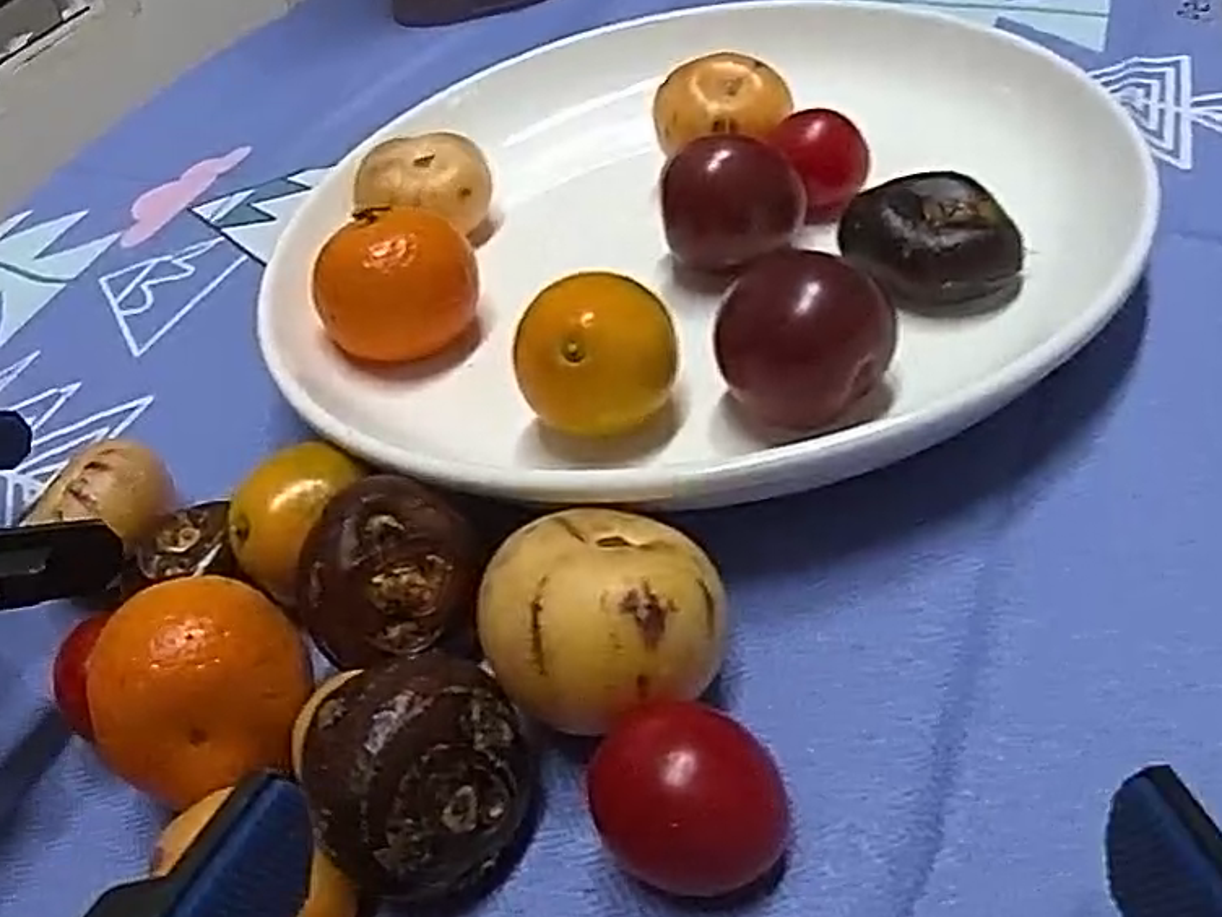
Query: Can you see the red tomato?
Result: yes
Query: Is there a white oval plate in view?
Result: yes
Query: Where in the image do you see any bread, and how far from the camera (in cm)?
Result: not in view
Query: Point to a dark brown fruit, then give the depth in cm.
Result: [418, 777], 15 cm
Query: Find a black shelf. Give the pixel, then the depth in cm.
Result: no black shelf in view
